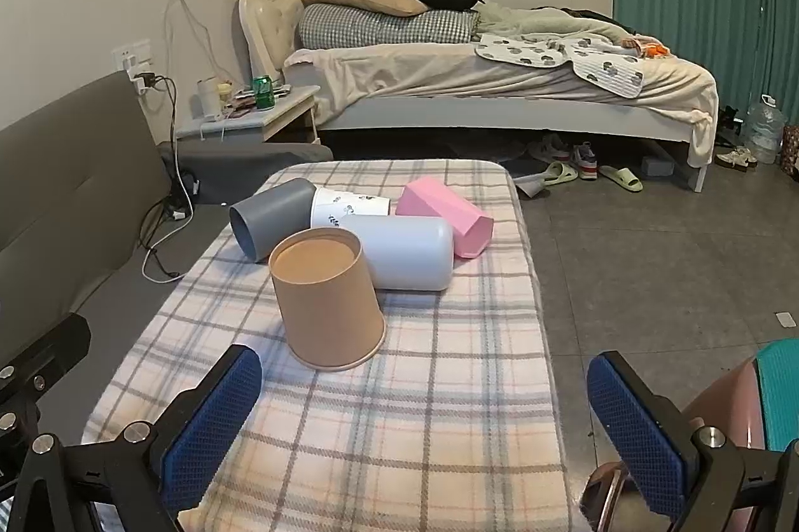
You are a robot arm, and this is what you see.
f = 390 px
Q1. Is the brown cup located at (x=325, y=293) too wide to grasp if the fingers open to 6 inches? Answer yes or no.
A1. no

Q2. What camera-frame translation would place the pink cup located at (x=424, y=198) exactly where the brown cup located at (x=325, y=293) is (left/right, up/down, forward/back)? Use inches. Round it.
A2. left by 3, down by 3 and back by 6

